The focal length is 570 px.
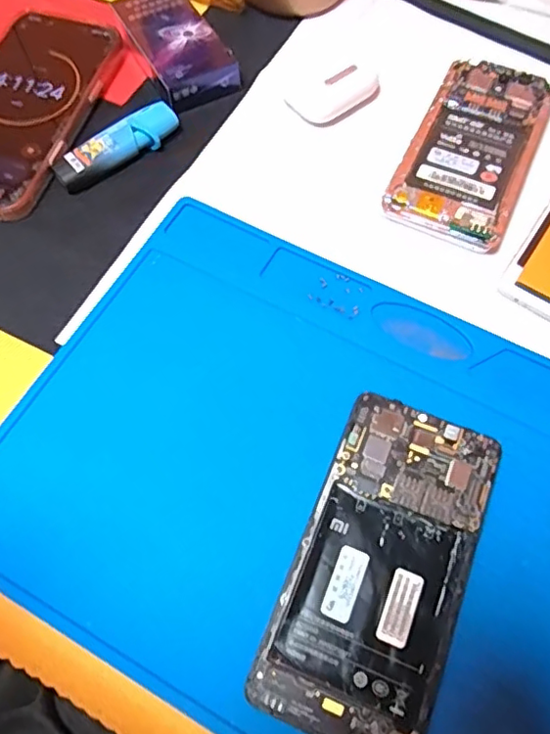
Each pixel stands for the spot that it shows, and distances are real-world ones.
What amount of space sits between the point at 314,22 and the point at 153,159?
0.17 metres

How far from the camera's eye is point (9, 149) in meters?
0.35

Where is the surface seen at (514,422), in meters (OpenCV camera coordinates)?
(0.121, 0.028, 0.288)

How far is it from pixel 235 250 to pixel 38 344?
120 mm

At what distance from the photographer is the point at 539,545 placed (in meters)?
0.26

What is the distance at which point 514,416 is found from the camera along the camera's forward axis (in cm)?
28.9

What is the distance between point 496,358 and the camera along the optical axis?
30.1 centimetres

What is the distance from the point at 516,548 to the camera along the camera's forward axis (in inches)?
10.31

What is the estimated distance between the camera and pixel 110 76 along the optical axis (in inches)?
15.43

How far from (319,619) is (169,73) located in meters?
0.33

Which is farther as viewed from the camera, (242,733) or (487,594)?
(487,594)

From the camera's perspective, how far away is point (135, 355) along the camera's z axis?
0.31 meters

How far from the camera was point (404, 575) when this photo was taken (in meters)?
0.25

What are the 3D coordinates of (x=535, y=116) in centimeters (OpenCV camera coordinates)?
(16.4, -15.7, 36.1)

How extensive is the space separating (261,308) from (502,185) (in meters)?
0.16

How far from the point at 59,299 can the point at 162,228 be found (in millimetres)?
73

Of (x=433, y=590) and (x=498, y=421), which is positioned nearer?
(x=433, y=590)

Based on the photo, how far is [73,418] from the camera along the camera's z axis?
0.967 feet

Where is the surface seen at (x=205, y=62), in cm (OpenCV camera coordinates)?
(-4.6, -19.8, 37.6)

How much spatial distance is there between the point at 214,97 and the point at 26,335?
0.20m

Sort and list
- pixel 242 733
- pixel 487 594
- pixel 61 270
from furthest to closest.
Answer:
pixel 61 270
pixel 487 594
pixel 242 733

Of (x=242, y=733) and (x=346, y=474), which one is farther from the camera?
(x=346, y=474)

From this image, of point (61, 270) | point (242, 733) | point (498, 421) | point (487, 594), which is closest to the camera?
point (242, 733)
